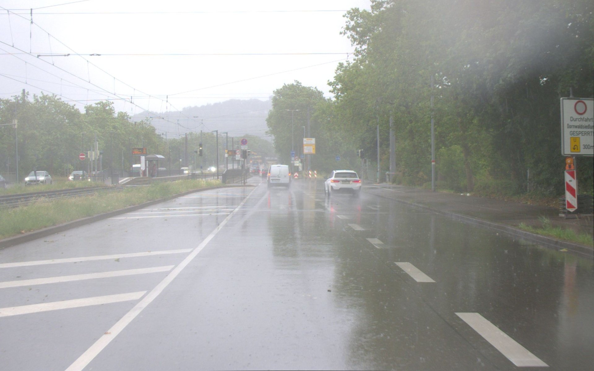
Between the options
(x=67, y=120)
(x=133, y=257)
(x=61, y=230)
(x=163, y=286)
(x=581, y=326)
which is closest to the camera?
(x=163, y=286)

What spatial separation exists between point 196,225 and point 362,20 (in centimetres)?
463

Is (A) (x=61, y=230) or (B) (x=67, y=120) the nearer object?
(B) (x=67, y=120)

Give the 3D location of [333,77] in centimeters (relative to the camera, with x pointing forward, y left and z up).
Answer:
(1862, -68, 182)

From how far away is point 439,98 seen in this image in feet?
61.2

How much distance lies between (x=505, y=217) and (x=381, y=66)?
3.39 meters

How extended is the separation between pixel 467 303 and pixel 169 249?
5.43 meters

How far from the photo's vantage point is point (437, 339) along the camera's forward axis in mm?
18534

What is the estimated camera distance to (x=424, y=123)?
61.0 feet

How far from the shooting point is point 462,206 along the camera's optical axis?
18585 mm

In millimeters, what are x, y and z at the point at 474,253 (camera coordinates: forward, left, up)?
(18401, -3118, -1237)

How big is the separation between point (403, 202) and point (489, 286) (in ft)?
6.81

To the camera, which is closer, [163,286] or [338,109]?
[163,286]

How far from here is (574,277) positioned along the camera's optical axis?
28478 millimetres

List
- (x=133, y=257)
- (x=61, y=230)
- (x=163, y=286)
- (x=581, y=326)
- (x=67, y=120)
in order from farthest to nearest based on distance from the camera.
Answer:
(x=581, y=326) > (x=61, y=230) > (x=67, y=120) > (x=133, y=257) > (x=163, y=286)

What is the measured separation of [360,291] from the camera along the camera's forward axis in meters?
18.6

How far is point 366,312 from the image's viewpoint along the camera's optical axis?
18.6 m

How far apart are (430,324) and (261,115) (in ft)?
15.4

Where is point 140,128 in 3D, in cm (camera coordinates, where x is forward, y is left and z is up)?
(1886, 275, 94)

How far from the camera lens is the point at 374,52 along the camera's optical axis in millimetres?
18600

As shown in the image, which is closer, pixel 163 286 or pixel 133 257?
pixel 163 286

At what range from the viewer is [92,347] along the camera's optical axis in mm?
9103

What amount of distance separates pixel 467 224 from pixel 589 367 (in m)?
12.6
